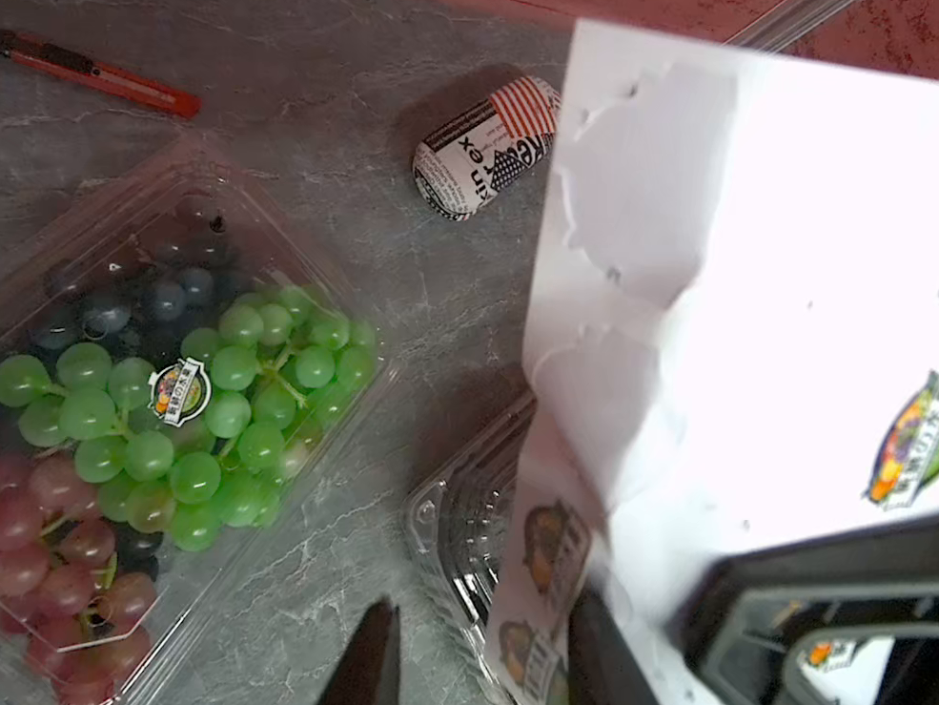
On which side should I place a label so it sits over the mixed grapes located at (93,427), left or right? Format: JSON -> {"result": "left"}
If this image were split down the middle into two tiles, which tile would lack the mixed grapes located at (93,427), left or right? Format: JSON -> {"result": "right"}
